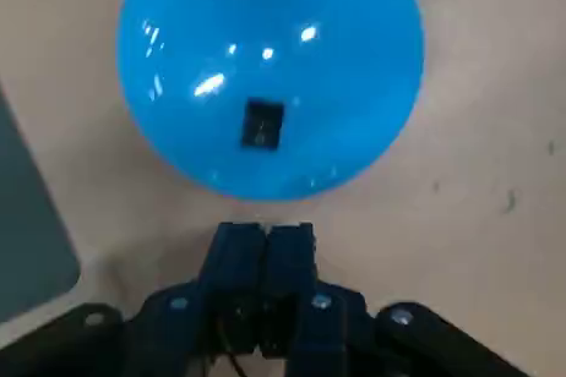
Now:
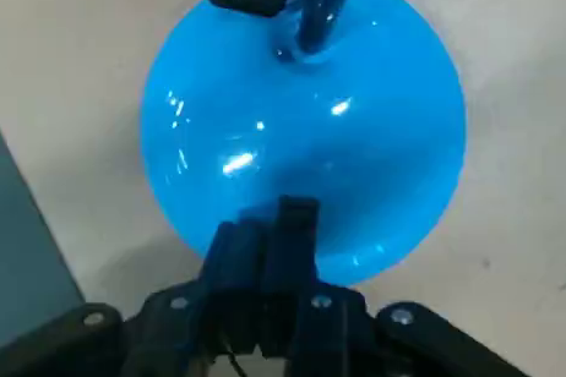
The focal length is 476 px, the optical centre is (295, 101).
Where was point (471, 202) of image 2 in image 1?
[424, 130]
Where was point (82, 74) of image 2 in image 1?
out of view
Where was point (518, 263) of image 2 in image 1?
[465, 188]
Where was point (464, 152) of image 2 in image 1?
[421, 83]
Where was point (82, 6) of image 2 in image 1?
out of view
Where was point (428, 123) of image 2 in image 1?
[388, 51]
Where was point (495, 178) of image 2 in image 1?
[448, 109]
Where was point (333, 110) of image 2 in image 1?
[301, 35]
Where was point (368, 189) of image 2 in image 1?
[329, 109]
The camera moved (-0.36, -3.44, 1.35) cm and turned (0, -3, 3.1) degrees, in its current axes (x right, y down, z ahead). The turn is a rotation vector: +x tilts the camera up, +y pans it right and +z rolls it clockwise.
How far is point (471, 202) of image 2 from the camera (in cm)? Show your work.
Match in image 1: (424, 130)
Lens distortion: small
Corrected for the turn = (424, 130) rotated by (0, 3, -3.1) degrees = (453, 123)
Parallax in y = 123 − 202 = -79 px
Pixels from centre = 123 − 101 = 22 px
Depth = (focal length × move down − pixels from centre × move ahead) ÷ parallax = (476 × (-3.44) − 22 × 1.35) ÷ (-79) = (-1637.44 − 29.7) ÷ (-79) = -1667.14 ÷ (-79) = 21.1 cm
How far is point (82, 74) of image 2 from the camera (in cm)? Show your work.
Match in image 1: out of view, so can't triangulate
Depth by eye ≈ 21.2 cm
